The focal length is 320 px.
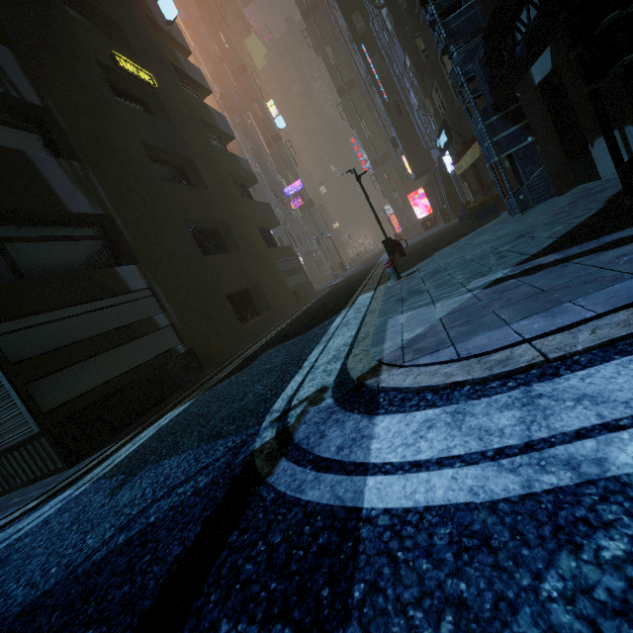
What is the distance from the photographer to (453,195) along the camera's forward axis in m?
19.7

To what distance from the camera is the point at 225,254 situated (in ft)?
42.6

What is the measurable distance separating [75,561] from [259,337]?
29.0ft

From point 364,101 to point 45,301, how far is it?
40.9 metres

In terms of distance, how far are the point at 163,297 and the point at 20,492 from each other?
5.09 metres

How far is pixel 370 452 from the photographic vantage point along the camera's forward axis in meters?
1.82

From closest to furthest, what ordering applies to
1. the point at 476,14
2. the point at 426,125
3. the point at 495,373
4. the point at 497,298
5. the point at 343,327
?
the point at 495,373
the point at 497,298
the point at 343,327
the point at 476,14
the point at 426,125

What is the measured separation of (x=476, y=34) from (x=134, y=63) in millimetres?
12822

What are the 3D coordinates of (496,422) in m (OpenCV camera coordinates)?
(0.88, 0.52, 1.55)

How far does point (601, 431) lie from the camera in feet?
4.01

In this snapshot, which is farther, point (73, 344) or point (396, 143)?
point (396, 143)

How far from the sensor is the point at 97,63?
1106cm

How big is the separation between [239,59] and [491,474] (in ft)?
165

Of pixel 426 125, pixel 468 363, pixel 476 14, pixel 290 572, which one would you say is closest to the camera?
pixel 290 572

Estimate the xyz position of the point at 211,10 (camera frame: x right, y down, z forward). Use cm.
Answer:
(-1271, -3693, 3819)

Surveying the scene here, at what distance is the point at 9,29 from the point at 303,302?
44.8 feet

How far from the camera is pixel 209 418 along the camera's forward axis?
13.9 feet

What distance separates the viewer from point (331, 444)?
82.7 inches

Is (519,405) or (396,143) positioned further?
(396,143)

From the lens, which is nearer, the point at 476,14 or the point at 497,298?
the point at 497,298

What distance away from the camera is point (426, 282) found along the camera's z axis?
5.49 metres

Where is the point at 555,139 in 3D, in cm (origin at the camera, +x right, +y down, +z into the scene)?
(569, -421, 754)

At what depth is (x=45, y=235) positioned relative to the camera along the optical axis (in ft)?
23.6
